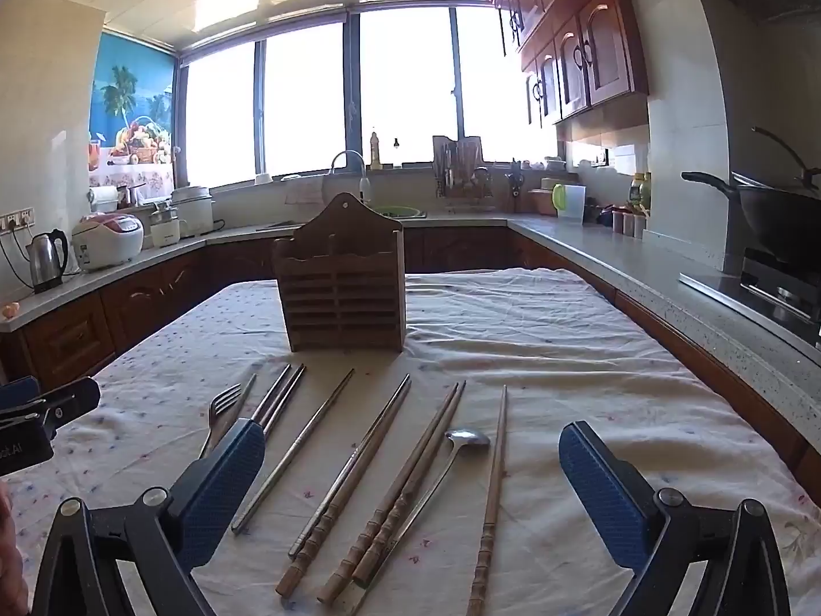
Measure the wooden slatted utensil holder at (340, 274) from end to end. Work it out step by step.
Real size ≈ 19.0 cm
Edge pixels: (337, 195), (340, 348)
Size in the image = √((340 − 337)² + (348 − 195)²) = 153 px
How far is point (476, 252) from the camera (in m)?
1.460
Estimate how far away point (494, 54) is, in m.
1.730
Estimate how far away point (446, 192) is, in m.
1.715
